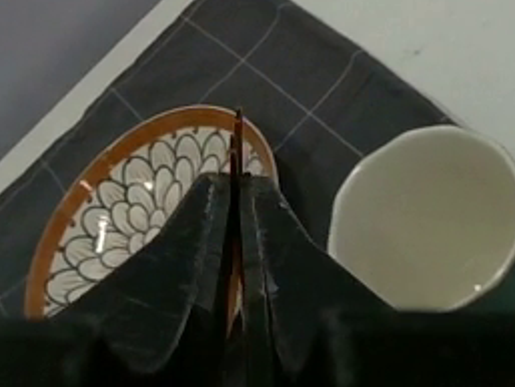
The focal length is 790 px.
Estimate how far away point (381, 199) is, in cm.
33.6
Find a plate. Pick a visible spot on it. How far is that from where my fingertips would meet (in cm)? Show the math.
Where the fingertips would meet: at (233, 190), depth ~ 14.9 cm
Plate: at (113, 211), depth ~ 57.6 cm
Forward = object depth - fingertip depth = 57.6 - 14.9 = 42.7 cm
Right of the fingertips ~ -8.7 cm
Down from the fingertips ~ 7.5 cm
Straight-line distance = sqrt(forward**2 + right**2 + down**2) = sqrt(42.7**2 + (-8.7)**2 + 7.5**2) = 44.2 cm
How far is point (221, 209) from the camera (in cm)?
12.6
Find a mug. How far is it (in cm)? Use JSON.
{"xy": [437, 223], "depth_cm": 32.7}
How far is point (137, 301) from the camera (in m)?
0.08
